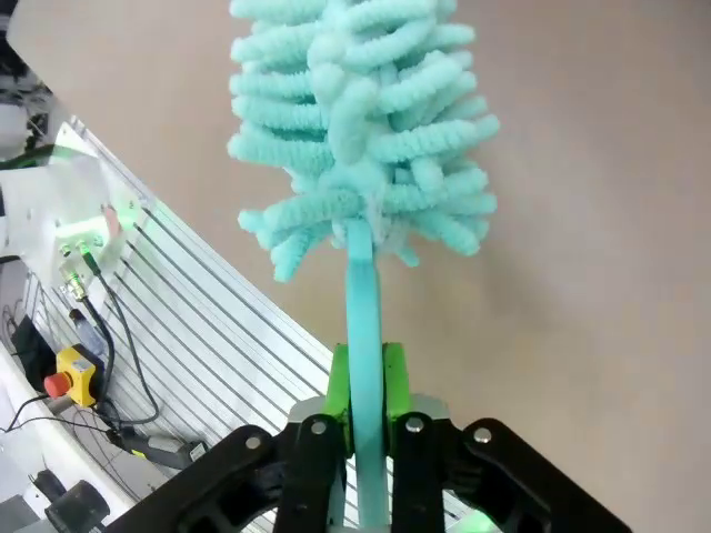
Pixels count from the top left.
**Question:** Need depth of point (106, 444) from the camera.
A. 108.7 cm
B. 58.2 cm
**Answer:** B.

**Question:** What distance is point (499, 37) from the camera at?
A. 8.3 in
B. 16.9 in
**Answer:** A.

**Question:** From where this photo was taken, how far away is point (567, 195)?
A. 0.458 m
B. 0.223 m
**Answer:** B.

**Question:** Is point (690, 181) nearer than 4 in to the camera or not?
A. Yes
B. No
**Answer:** B.

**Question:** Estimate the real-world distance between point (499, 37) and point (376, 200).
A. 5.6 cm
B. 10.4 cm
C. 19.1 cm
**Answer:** C.

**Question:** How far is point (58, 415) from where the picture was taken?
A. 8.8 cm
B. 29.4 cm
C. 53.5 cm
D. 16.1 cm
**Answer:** C.

